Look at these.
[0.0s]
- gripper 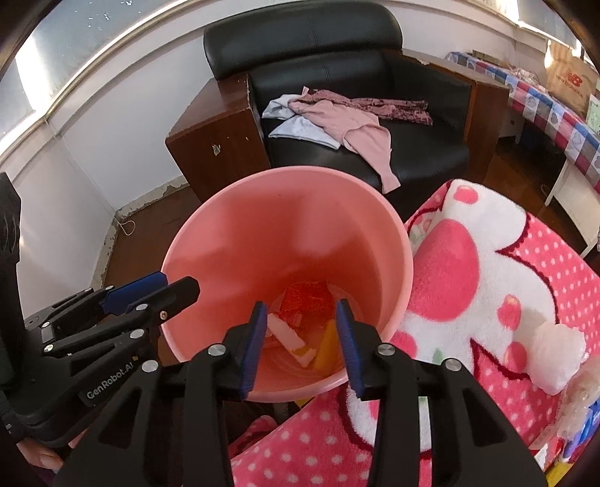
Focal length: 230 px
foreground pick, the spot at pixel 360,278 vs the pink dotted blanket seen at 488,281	The pink dotted blanket seen at 488,281.
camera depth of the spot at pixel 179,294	0.127 m.
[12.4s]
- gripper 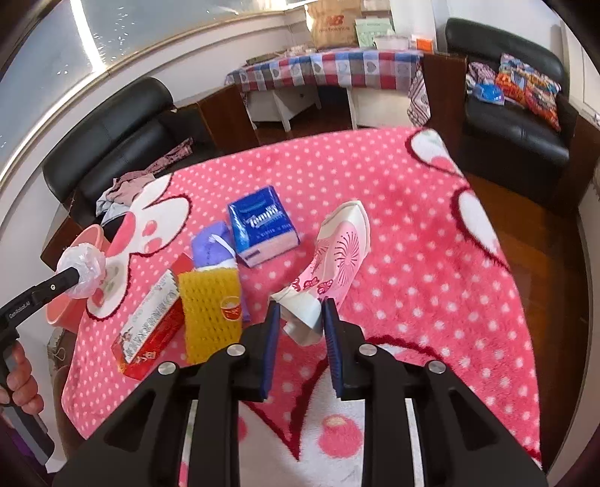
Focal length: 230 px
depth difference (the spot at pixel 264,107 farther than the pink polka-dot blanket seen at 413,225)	1.221 m.
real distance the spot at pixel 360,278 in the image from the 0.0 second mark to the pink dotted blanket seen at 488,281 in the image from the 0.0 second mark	0.172 m.
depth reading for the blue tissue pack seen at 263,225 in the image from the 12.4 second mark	0.200 m.
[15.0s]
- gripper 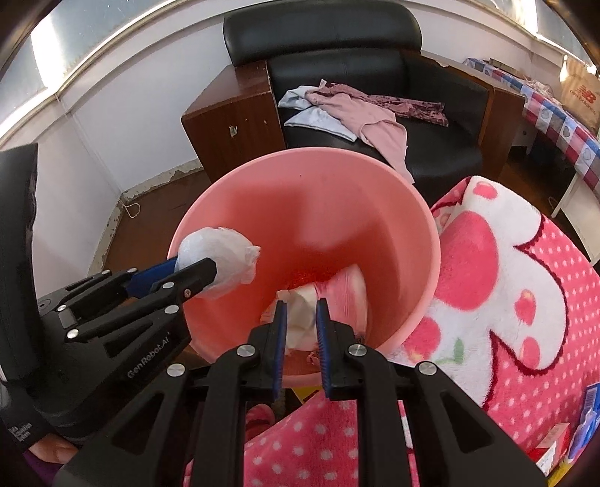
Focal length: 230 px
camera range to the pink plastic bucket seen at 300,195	0.270 m.
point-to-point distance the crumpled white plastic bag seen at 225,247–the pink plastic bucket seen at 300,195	0.137 m.
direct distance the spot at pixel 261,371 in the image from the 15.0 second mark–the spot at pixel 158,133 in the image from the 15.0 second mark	1.358 m.
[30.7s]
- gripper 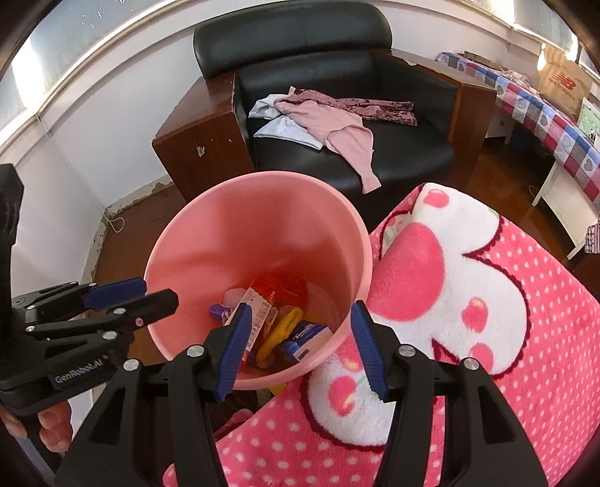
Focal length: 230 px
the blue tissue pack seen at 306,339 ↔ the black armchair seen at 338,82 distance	0.865 m.
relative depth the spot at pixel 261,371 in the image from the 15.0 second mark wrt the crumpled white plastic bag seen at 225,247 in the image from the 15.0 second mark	-0.088 m.
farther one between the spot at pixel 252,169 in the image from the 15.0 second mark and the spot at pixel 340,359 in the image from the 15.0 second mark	The spot at pixel 252,169 in the image from the 15.0 second mark.
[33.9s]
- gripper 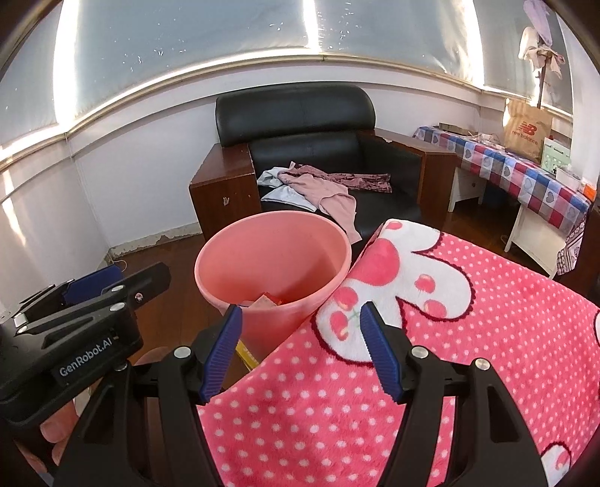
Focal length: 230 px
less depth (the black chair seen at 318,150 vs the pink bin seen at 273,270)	The pink bin.
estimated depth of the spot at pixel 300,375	0.196 m.
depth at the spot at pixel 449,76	1.085 m.
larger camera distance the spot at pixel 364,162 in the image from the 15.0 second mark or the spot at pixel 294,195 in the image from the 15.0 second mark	The spot at pixel 294,195 in the image from the 15.0 second mark.
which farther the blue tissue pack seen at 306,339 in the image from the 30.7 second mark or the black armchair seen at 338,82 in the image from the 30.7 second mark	The black armchair.
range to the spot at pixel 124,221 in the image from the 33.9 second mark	1.198 m.
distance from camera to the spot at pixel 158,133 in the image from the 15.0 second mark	0.976 m.
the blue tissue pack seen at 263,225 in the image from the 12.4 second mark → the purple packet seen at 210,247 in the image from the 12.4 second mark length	0.050 m.
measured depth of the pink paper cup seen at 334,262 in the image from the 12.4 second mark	0.127 m.
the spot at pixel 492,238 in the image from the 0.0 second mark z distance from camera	0.167 m.
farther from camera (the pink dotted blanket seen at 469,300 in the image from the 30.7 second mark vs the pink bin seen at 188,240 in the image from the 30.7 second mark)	The pink bin.
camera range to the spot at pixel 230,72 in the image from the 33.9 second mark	0.875 m.
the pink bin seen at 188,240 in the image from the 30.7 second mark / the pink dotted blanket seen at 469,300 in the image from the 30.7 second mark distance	0.306 m.
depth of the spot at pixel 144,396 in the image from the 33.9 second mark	0.056 m.
